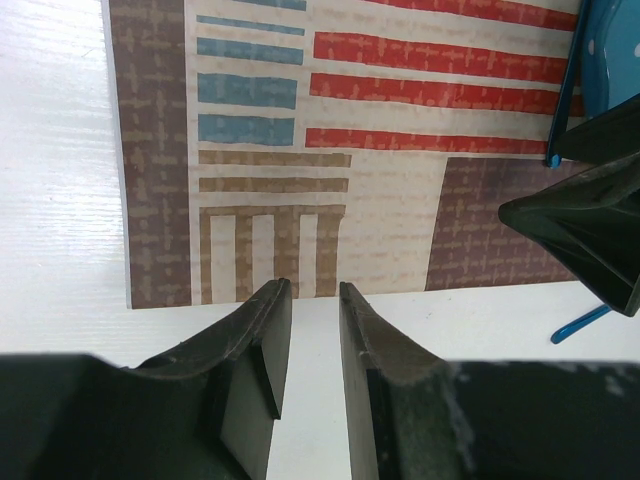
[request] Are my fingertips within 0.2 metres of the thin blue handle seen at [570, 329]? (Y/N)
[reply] N
